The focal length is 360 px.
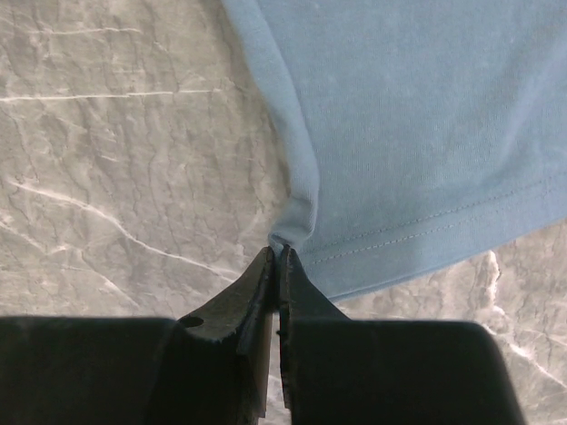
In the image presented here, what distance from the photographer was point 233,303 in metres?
0.088

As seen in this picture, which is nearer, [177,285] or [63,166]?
[63,166]

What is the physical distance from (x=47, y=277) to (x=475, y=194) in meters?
0.212

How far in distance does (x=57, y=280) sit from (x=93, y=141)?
0.247 feet

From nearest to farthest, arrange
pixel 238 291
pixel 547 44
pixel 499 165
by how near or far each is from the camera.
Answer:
1. pixel 238 291
2. pixel 547 44
3. pixel 499 165

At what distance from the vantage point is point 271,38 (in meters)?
0.134

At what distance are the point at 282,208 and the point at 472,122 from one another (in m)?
0.093

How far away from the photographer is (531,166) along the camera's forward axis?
0.548 ft

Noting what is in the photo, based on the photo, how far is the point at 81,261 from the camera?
17.1 centimetres

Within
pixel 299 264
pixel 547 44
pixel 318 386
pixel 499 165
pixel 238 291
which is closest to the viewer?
pixel 318 386

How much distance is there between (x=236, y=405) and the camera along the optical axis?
0.065 metres

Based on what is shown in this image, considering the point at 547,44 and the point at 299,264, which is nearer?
the point at 299,264

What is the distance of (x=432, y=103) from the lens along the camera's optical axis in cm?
15.0

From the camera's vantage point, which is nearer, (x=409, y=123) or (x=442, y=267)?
(x=409, y=123)

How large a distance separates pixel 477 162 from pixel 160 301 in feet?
0.560

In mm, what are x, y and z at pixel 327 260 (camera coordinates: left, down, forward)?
(-23, 24, 183)

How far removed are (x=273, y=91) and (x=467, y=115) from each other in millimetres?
85

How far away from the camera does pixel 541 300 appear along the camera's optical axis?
0.697ft

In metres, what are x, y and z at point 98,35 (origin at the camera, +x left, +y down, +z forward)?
(0.067, -0.064, 0.130)

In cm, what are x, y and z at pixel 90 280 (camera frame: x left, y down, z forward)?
(9.5, 3.3, 17.7)

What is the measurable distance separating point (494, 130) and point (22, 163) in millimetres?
203

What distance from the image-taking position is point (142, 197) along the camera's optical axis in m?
0.160

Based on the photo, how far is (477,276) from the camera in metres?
0.199
